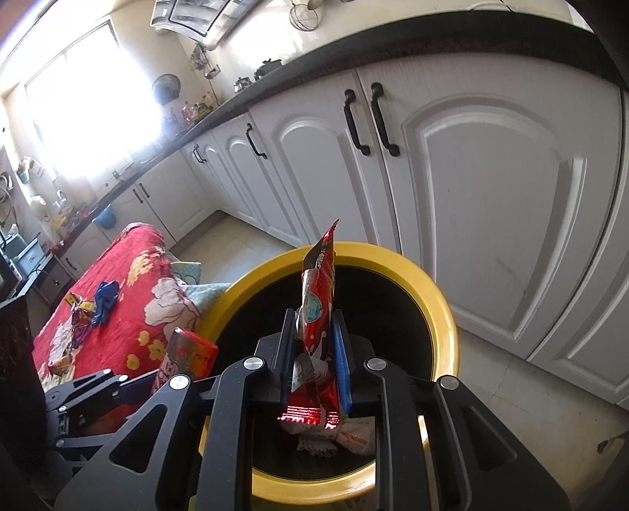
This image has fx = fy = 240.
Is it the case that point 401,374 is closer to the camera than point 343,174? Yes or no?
Yes
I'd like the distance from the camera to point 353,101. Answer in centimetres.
33.6 centimetres
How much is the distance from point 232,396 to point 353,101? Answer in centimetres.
41.8 centimetres
